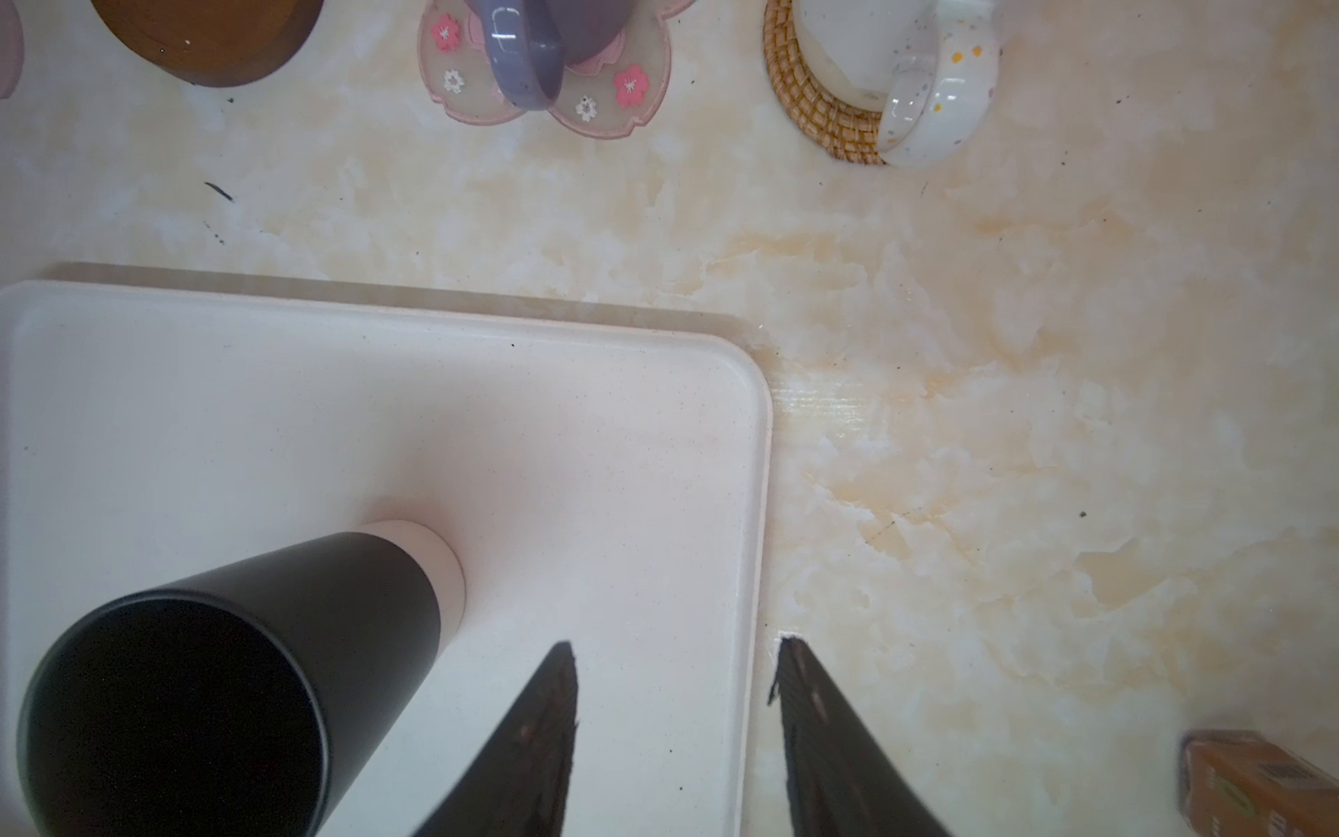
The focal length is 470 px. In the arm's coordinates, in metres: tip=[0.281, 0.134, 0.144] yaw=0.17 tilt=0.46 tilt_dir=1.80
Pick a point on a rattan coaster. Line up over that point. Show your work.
Rattan coaster: at (839, 126)
Spot straight below the gripper: (681, 515)
Gap right in the image ~ 0.071 m
Gap up in the image ~ 0.169 m
Image right, in the arm's axes = (cos(yaw), sin(yaw)) = (cos(0.17), sin(0.17)) = (0.986, 0.169)
Image up, in the arm's axes = (-sin(yaw), cos(yaw)) = (-0.169, 0.986)
Move = gap right * image right + gap up * image up = 0.071 * (0.986, 0.169) + 0.169 * (-0.169, 0.986) = (0.041, 0.179) m
Goal = tip + move = (0.281, 0.134) + (0.041, 0.179) = (0.322, 0.313) m
Distance to move = sqrt(0.041**2 + 0.179**2) = 0.184 m
Lined up to begin with (within 0.02 m)? 0.184 >= 0.02, so no
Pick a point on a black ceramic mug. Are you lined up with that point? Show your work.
Black ceramic mug: at (295, 623)
Spot straight below the gripper: (681, 515)
Gap right in the image ~ -0.111 m
Gap up in the image ~ -0.010 m
Image right, in the arm's axes = (cos(yaw), sin(yaw)) = (cos(0.17), sin(0.17)) = (0.986, 0.169)
Image up, in the arm's axes = (-sin(yaw), cos(yaw)) = (-0.169, 0.986)
Move = gap right * image right + gap up * image up = -0.111 * (0.986, 0.169) + (-0.010) * (-0.169, 0.986) = (-0.108, -0.029) m
Goal = tip + move = (0.281, 0.134) + (-0.108, -0.029) = (0.173, 0.105) m
Distance to move = sqrt((-0.108)**2 + (-0.029)**2) = 0.112 m
Lined up (within 0.02 m)? 0.112 >= 0.02, so no
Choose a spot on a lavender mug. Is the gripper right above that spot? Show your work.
Lavender mug: at (541, 36)
Spot straight below the gripper: (681, 515)
Gap right in the image ~ -0.051 m
Gap up in the image ~ 0.173 m
Image right, in the arm's axes = (cos(yaw), sin(yaw)) = (cos(0.17), sin(0.17)) = (0.986, 0.169)
Image up, in the arm's axes = (-sin(yaw), cos(yaw)) = (-0.169, 0.986)
Move = gap right * image right + gap up * image up = -0.051 * (0.986, 0.169) + 0.173 * (-0.169, 0.986) = (-0.080, 0.162) m
Goal = tip + move = (0.281, 0.134) + (-0.080, 0.162) = (0.201, 0.296) m
Distance to move = sqrt((-0.080)**2 + 0.162**2) = 0.181 m
Lined up (within 0.02 m)? 0.181 >= 0.02, so no
